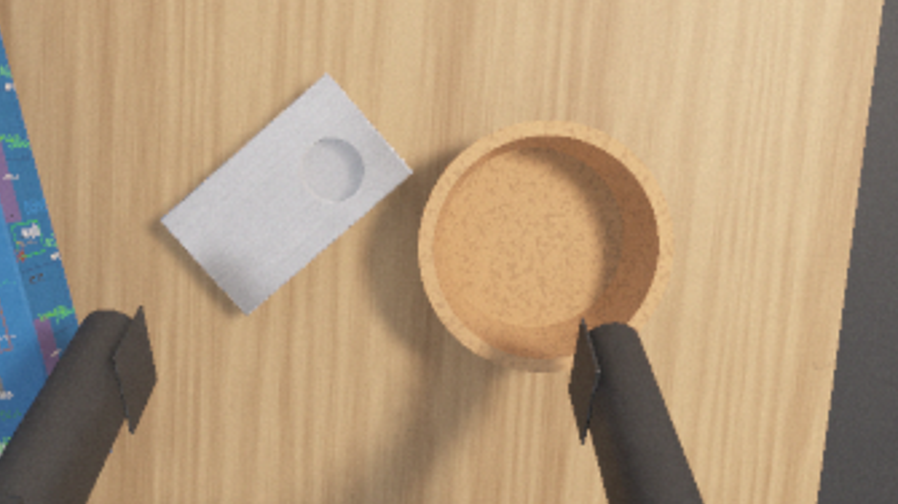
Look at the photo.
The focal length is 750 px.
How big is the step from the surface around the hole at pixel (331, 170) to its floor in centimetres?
0.8 cm

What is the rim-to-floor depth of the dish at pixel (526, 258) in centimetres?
2.2 cm

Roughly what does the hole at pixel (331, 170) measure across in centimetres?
1.8 cm

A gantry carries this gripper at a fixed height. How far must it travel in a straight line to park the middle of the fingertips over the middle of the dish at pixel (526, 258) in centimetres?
5.1 cm

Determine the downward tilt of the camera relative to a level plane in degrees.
81°

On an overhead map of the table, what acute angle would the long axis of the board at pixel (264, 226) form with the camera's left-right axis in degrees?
40°

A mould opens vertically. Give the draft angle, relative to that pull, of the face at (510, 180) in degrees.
90°

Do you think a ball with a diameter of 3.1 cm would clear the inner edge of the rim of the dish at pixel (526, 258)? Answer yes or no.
yes

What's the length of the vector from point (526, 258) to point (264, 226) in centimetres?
7.7 cm

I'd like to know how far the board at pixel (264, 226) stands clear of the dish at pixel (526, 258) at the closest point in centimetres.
0.8 cm

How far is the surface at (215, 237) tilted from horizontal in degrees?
0°

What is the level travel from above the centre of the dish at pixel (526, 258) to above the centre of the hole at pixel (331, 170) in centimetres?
6.2 cm

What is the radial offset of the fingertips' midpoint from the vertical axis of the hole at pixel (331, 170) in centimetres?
4.2 cm

